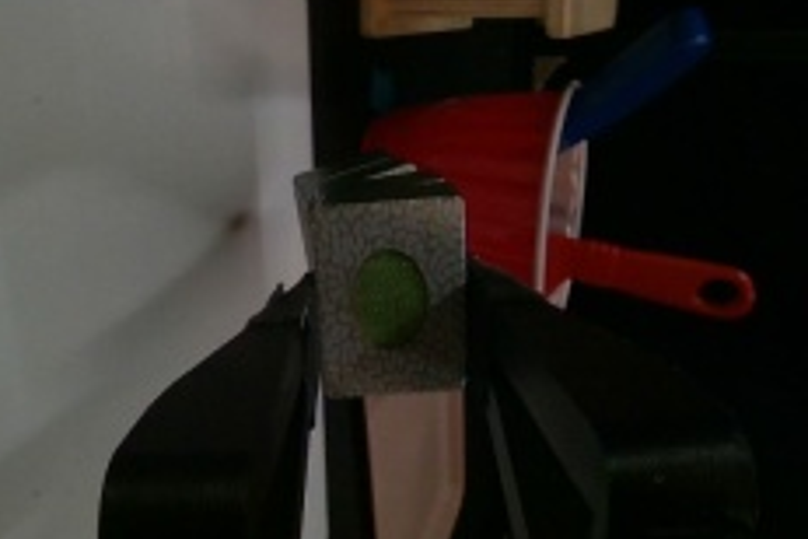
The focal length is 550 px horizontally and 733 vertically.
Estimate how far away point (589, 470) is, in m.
0.076
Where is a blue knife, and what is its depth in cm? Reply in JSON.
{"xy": [631, 64], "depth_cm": 27.2}
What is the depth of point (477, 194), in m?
0.282
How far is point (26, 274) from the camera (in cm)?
16.2
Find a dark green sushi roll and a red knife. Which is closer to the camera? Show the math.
Dark green sushi roll: pixel (390, 285), depth ≈ 12.8 cm
Red knife: pixel (666, 285), depth ≈ 28.9 cm
Comparison: 12.8 < 28.9
Closer: dark green sushi roll
